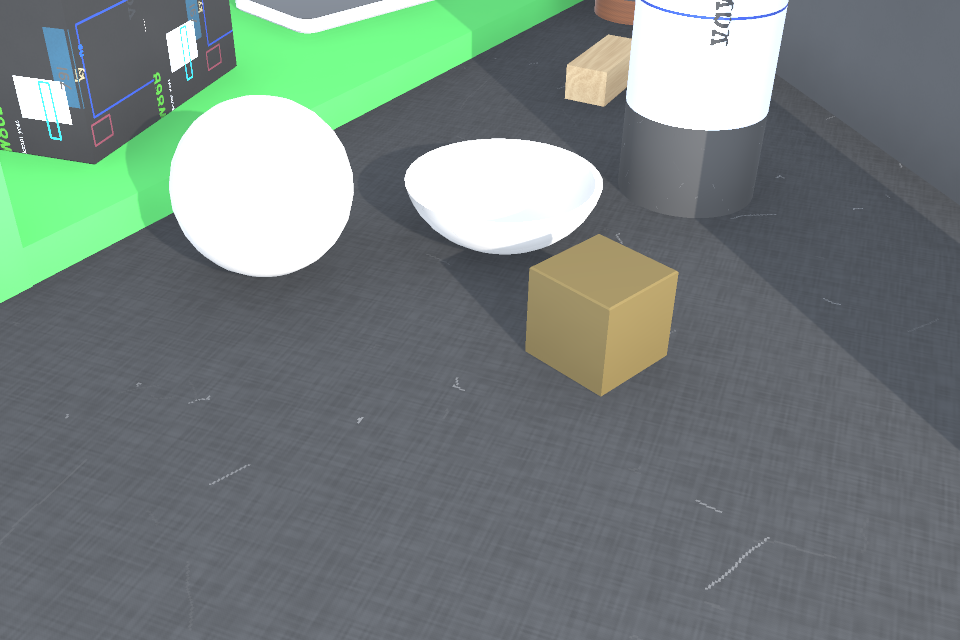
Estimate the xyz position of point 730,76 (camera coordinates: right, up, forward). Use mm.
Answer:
(98, 96, 404)

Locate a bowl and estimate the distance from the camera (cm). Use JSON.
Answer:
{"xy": [503, 193], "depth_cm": 44.2}

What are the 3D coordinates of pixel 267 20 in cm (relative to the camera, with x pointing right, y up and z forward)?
(-12.4, 17.5, 60.0)

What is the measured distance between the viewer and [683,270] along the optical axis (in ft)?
1.319

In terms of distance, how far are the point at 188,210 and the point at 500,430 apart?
13.6 centimetres

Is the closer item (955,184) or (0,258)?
(0,258)

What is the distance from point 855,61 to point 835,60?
0.057 ft

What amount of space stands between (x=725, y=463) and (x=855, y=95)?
0.284 meters

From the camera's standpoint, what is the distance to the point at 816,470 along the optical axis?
1.004ft

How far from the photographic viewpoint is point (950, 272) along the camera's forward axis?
0.404 meters

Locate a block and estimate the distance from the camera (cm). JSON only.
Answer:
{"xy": [599, 71], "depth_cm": 53.2}

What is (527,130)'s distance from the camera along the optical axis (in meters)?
0.513

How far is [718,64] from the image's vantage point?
0.401 m

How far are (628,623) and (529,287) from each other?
121 mm

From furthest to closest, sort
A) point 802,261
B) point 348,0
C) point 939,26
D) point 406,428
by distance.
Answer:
point 348,0, point 939,26, point 802,261, point 406,428

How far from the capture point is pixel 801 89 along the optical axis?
56.3 centimetres

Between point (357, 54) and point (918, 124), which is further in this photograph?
point (357, 54)

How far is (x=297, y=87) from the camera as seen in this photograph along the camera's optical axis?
0.513 meters

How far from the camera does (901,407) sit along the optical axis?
332 mm
